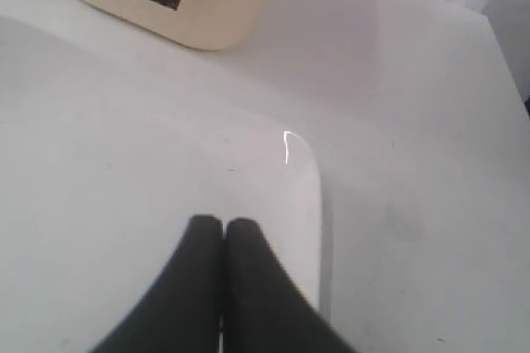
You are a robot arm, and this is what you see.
Sighting down the gripper, is the square bin near (x=191, y=10) within 2 cm of that line? Format: JSON

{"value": false}

Is the white square plate near (x=17, y=234) still farther away than 10 cm along the line the tool tip is pointing? Format: JSON

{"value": true}

What's the lateral misalignment of the white square plate near (x=17, y=234) relative to the jaws (centimeters)? Format: JSON Use signs: + is left.

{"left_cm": 9.8}

Measured only along the gripper's pointing direction, how far away from the fingertips is the square bin near (x=191, y=10) (centimeters)? Format: JSON

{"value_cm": 33.8}

